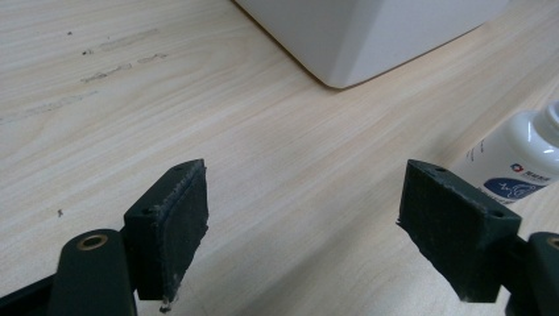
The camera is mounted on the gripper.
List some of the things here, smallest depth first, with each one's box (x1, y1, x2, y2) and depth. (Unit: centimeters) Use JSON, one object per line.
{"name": "white plastic bottle", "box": [450, 101, 559, 204], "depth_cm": 11.7}
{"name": "white plastic box", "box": [236, 0, 508, 88], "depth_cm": 15.6}

